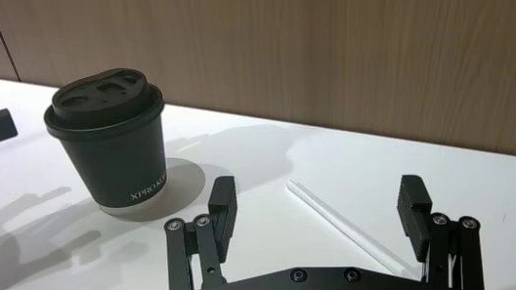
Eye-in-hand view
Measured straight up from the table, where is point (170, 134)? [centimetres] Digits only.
0.0
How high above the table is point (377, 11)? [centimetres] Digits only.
14.0
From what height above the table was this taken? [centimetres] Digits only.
23.5
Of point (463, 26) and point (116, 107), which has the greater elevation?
point (463, 26)
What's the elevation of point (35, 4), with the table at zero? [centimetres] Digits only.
11.9
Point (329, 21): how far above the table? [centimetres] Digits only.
12.7
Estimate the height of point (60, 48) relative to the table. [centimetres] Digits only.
6.0
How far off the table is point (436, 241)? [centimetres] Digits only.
13.7
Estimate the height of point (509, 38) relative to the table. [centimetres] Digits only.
12.6
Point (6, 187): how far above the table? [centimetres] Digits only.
0.0
